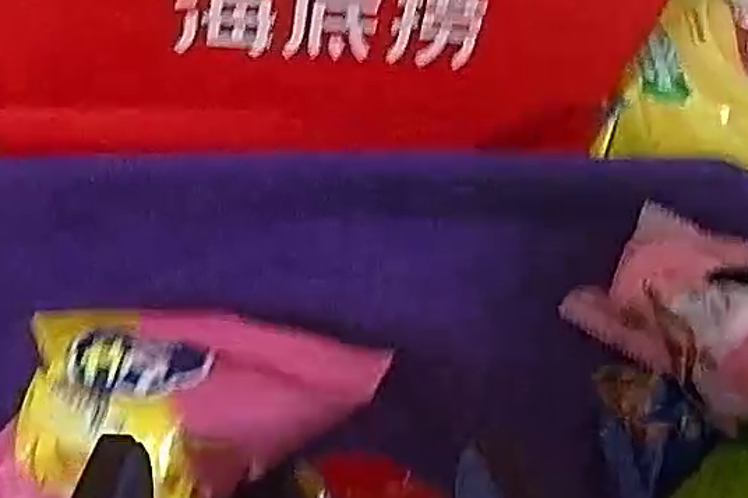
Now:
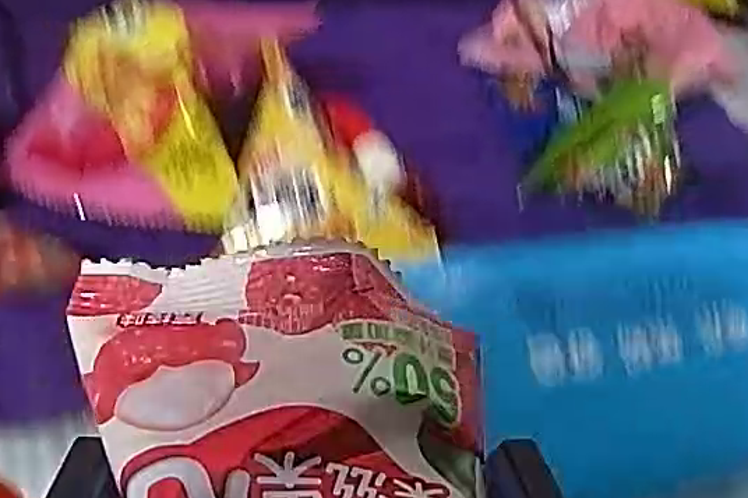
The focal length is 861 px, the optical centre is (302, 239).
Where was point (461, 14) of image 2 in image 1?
[573, 238]
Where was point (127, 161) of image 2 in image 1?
out of view
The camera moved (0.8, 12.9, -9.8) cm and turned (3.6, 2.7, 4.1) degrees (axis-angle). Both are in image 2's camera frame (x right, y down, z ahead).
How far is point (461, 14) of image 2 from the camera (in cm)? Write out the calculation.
Match in image 1: (573, 238)
Lens distortion: too large to triangulate
Depth ≈ 42.3 cm
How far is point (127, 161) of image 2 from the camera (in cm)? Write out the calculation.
Match in image 1: out of view, so can't triangulate
Depth ≈ 29.9 cm
